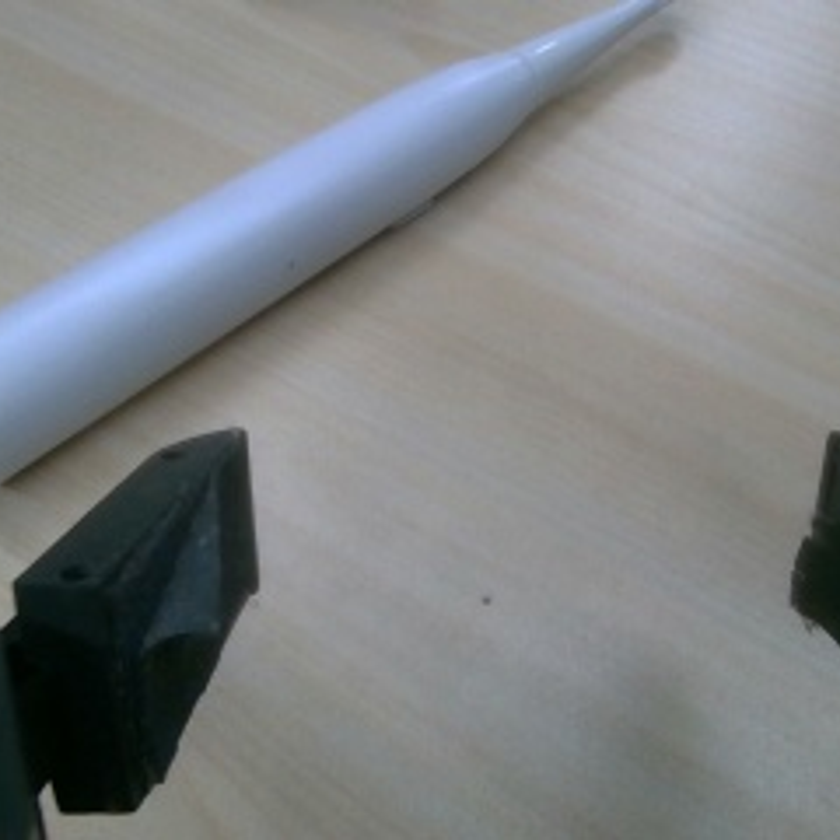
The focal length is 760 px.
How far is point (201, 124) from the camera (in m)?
0.20
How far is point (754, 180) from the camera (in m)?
0.20
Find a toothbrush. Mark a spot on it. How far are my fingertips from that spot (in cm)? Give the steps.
Where the fingertips would meet: at (520, 464), depth ≈ 11.2 cm
Toothbrush: at (229, 264), depth ≈ 15.2 cm
Forward = object depth - fingertip depth = 15.2 - 11.2 = 4.0 cm
Right of the fingertips ≈ -5.5 cm
Down from the fingertips ≈ -3.8 cm
Distance = sqrt(forward^2 + right^2 + down^2) = sqrt(4.0^2 + (-5.5)^2 + (-3.8)^2) = 7.8 cm
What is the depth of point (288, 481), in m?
0.15
